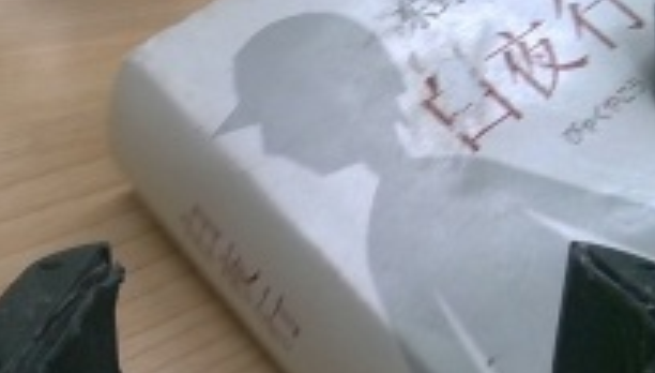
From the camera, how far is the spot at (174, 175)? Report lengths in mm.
Approx. 163mm
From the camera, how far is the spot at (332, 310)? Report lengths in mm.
Approx. 141mm
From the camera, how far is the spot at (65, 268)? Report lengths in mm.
Approx. 80mm
